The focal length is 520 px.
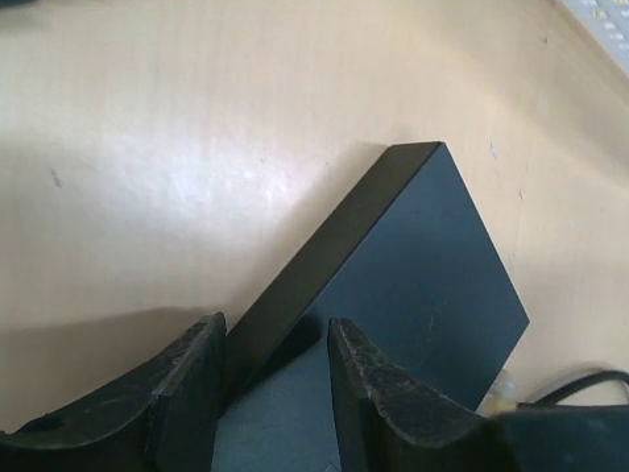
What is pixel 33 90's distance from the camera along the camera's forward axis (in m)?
0.123

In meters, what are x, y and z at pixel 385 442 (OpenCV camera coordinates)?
(0.009, 0.026, 0.063)

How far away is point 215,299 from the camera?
15.8cm

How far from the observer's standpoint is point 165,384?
0.091m

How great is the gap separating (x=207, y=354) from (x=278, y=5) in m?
0.109

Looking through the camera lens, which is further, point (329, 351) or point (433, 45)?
point (433, 45)

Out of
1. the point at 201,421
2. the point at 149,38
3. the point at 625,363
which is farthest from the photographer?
the point at 625,363

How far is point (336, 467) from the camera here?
16.0 cm

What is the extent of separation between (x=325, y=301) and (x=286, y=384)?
1.04 inches

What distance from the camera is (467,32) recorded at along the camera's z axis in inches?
8.71

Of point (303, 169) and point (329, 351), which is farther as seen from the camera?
point (303, 169)

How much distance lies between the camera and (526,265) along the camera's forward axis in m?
0.266

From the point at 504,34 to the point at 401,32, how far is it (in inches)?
2.62

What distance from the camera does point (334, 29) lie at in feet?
0.584

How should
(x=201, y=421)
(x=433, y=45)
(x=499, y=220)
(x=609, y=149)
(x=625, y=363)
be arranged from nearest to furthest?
(x=201, y=421)
(x=433, y=45)
(x=499, y=220)
(x=609, y=149)
(x=625, y=363)

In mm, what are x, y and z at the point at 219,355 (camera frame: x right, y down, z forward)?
(-26, 32, 137)

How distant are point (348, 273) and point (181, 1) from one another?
0.296ft

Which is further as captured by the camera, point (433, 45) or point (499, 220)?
point (499, 220)

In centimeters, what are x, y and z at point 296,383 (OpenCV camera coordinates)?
(-0.5, 4.3, 14.8)

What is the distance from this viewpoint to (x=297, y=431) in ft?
0.492

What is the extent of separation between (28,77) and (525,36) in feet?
0.703

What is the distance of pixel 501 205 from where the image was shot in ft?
0.813

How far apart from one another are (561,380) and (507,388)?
59 mm
